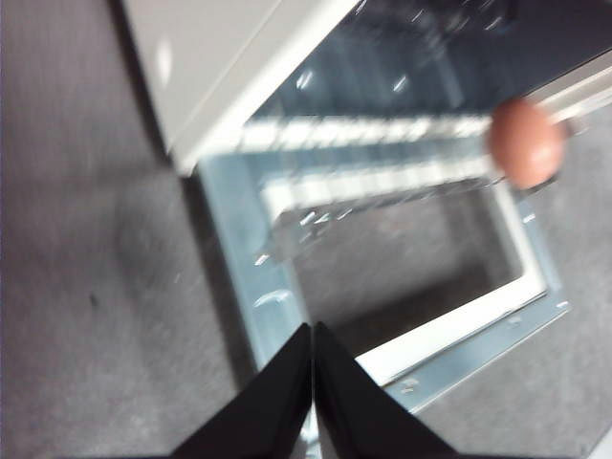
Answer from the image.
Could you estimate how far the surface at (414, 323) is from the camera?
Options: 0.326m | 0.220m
0.326m
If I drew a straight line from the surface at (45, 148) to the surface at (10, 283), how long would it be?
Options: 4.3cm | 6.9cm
6.9cm
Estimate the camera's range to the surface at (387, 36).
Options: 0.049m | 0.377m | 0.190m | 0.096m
0.377m
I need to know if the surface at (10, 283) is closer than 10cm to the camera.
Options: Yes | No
No
